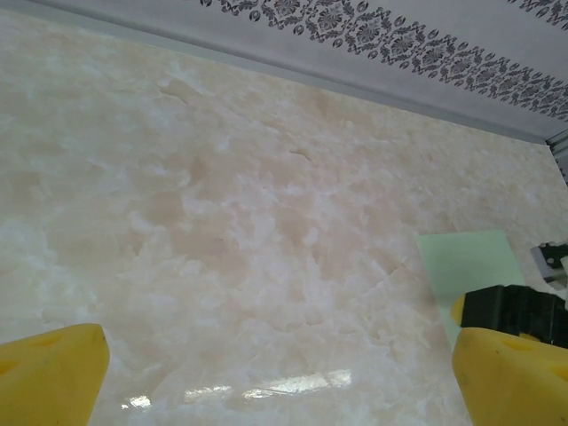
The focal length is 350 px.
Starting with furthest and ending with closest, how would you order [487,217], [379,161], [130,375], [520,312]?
[487,217], [379,161], [520,312], [130,375]

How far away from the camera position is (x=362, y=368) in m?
0.344

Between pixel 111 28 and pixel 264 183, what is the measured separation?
24.0cm

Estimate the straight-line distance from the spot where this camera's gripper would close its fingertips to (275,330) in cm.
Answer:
24.0

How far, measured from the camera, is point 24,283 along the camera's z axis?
0.257m

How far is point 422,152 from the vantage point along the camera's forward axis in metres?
0.523

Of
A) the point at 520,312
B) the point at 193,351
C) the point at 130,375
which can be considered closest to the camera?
the point at 130,375

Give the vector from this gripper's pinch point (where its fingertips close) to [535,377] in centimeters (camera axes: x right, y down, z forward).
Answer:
(4.8, -0.3, -2.8)

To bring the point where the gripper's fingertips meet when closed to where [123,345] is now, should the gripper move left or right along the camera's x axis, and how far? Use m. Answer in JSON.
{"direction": "left", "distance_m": 0.120}

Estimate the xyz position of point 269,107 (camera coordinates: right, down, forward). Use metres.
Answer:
(-0.011, -0.133, 0.429)

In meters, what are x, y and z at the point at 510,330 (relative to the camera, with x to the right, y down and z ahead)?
(0.209, 0.103, 0.311)

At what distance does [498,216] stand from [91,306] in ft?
1.848

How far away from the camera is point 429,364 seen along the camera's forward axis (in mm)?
380

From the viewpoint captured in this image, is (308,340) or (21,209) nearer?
(21,209)

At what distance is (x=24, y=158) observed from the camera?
0.290 metres

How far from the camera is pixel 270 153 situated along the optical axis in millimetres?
401

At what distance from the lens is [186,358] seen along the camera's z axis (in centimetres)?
28.3

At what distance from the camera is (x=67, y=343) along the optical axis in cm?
7.9

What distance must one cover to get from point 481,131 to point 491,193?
0.131 meters

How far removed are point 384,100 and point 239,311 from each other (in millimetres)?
407

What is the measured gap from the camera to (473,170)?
0.560 m

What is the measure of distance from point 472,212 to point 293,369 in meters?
0.371

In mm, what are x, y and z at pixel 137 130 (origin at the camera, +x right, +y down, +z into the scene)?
(-139, -85, 343)

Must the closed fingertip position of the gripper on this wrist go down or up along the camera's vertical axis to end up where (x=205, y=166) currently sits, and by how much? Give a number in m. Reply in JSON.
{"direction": "up", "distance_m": 0.085}

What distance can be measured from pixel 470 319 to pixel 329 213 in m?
0.177

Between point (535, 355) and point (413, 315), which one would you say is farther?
point (413, 315)

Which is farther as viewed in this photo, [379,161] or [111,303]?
[379,161]
